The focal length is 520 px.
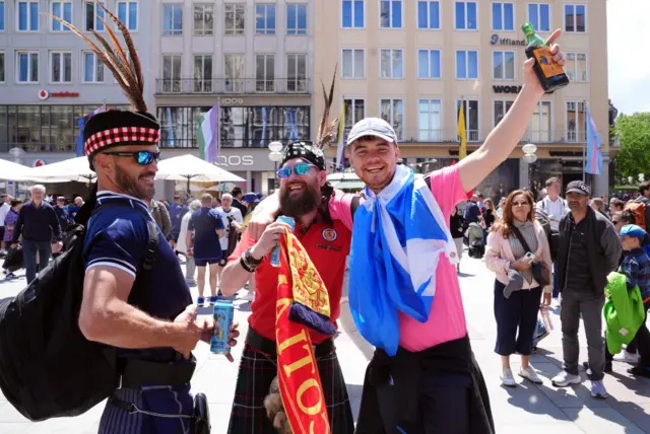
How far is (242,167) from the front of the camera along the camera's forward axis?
32094 millimetres

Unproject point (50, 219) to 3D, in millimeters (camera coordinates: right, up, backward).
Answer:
(-5234, -48, -9906)

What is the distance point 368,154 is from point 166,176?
11.4 m

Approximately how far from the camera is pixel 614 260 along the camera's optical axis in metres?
5.02

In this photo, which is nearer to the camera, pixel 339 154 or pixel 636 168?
pixel 339 154

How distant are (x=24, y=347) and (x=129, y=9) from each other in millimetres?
35271

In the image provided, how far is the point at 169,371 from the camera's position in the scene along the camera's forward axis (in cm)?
205

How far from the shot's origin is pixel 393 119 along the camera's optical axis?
31953mm

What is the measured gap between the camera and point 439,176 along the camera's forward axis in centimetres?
234

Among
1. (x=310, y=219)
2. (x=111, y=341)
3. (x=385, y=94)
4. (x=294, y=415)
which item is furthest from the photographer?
(x=385, y=94)

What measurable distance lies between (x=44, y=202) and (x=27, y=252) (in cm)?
101

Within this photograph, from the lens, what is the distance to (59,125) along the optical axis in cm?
3262

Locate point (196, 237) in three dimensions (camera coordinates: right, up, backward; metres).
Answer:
(-2.36, -0.38, -9.54)

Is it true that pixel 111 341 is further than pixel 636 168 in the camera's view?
No

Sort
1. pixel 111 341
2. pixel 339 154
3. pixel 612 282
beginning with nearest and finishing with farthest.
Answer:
pixel 111 341 → pixel 612 282 → pixel 339 154

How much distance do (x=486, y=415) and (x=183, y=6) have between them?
113 feet

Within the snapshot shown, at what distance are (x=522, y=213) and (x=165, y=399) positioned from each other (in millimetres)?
4412

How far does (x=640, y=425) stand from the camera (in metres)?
4.28

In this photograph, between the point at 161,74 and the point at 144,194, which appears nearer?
the point at 144,194

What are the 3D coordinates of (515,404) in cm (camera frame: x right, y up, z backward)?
(175, -172, -479)

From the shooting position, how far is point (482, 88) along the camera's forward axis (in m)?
31.7

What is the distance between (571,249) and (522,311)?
0.82 meters

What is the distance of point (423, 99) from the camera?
3189 centimetres
